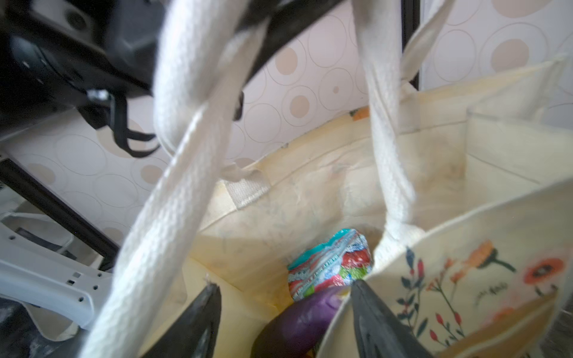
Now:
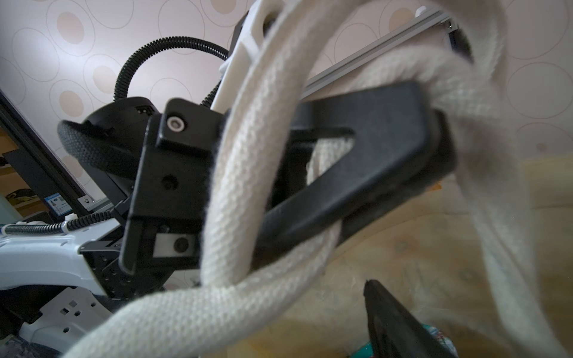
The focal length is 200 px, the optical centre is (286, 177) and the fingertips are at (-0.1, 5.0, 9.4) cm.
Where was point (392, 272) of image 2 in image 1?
[329, 190]
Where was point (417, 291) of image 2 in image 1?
[345, 205]
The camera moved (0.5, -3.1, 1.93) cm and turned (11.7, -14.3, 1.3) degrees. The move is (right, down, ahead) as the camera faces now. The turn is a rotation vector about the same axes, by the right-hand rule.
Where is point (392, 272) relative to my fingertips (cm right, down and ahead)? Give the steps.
Match in image 1: (329, 190)
Lens distortion: small, but non-square pixels can throw off triangulation
Depth ≈ 20.0 cm
Right of the camera ≈ 10.7 cm
Down from the camera ≈ 8.9 cm
Offset = (right, down, depth) - fingertips = (10.7, 8.9, 20.0) - (-0.1, 5.0, 9.4) = (10.8, 3.9, 10.6) cm
Would the fingertips close on that exact spot? no
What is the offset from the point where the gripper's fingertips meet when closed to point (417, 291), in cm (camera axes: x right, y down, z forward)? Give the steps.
Match in image 1: (345, 205)
Lens distortion: small, but non-square pixels can throw off triangulation
Depth ≈ 20.0 cm
Right of the camera ≈ 13.2 cm
Down from the camera ≈ 10.7 cm
Offset = (right, down, depth) - fingertips = (13.2, 10.7, 20.0) - (-0.1, 5.0, 9.4) = (13.3, 5.7, 10.6) cm
Would the fingertips close on that exact spot? no
